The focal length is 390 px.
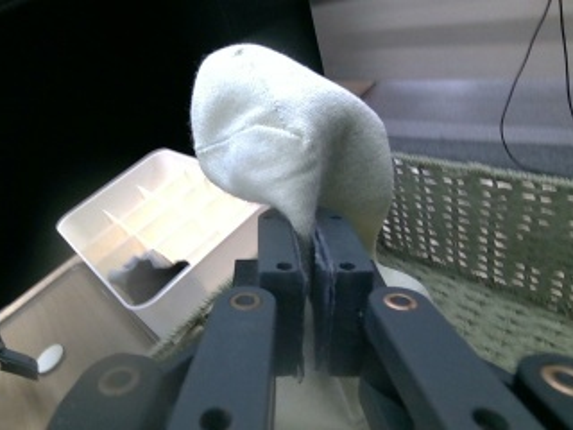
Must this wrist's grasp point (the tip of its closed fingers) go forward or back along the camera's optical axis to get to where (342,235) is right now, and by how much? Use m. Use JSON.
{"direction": "back", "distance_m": 0.023}

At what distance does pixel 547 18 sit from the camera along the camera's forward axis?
116.0 centimetres

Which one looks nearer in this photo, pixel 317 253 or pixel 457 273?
pixel 317 253

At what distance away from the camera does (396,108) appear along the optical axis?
6.279ft

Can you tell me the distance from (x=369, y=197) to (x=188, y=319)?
0.591ft

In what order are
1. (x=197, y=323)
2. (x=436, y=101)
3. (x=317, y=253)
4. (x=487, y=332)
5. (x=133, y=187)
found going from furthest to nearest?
(x=436, y=101) > (x=133, y=187) > (x=487, y=332) > (x=197, y=323) > (x=317, y=253)

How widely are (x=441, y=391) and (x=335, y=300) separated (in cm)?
2.8

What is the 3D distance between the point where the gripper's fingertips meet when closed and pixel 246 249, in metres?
0.303

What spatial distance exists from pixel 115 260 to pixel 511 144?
1.446 m

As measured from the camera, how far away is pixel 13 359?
1.198ft

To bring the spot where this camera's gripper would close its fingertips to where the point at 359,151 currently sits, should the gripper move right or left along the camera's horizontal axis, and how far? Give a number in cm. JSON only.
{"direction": "right", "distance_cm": 1.8}

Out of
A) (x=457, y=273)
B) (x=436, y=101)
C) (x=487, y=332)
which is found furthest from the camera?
(x=436, y=101)

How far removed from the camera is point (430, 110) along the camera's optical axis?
180.0 centimetres

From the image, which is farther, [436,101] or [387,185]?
[436,101]

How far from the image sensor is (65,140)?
1.242 m

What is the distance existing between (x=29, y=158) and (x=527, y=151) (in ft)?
5.487

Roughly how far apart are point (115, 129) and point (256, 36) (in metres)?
0.613

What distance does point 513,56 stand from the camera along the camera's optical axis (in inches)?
50.75

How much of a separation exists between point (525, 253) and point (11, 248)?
1399mm

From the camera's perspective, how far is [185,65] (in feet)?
4.850

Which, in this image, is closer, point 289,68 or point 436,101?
point 289,68

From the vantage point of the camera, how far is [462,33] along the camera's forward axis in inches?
52.61

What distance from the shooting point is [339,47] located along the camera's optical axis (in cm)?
170.5

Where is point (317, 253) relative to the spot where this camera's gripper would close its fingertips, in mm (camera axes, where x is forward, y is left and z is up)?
(-24, -5, -3)

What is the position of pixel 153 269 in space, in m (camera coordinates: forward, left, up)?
(0.386, 0.135, -0.055)

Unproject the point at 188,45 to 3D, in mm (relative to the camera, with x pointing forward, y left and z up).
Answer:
(1471, 377, 653)

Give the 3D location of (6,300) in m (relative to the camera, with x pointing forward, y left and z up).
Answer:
(1.222, 0.924, -0.280)
